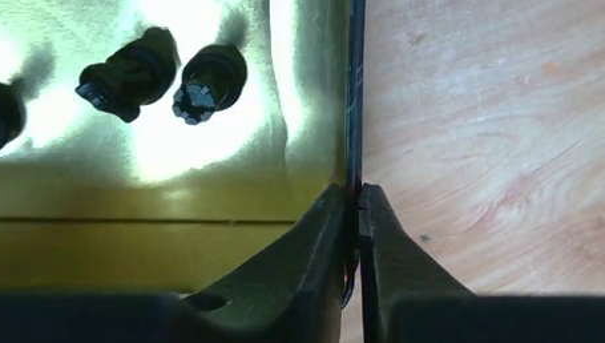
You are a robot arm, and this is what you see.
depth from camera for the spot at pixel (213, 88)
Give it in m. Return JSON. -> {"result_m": 0.169}
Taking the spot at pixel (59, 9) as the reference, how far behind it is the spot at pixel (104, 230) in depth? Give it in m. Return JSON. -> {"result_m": 0.029}
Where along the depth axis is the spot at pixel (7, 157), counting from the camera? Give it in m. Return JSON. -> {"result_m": 0.198}
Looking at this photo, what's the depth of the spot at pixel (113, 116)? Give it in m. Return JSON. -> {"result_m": 0.189}
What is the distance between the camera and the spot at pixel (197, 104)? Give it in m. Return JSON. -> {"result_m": 0.171}
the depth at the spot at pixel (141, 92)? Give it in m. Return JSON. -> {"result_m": 0.175}
